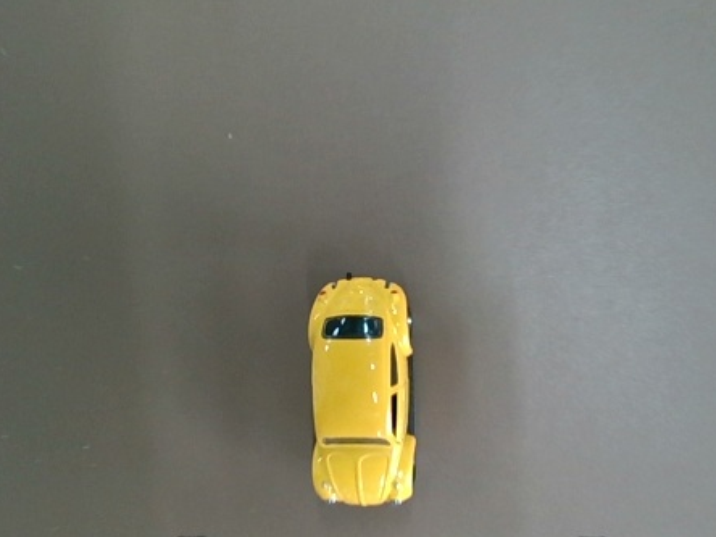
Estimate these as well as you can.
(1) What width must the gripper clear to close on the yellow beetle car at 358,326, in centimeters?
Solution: approx. 4.4 cm
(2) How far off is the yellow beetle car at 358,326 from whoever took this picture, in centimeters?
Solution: approx. 26.4 cm
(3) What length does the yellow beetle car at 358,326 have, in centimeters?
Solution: approx. 10.2 cm
